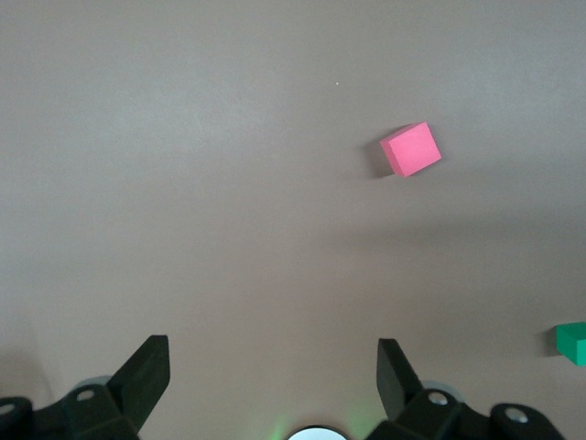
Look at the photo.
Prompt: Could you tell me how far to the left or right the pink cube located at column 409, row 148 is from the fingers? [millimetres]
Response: From here, 174 millimetres to the right.

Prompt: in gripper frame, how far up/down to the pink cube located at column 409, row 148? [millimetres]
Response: Go 139 millimetres up.

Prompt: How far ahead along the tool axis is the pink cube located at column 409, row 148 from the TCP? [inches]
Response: 14.2 inches more.

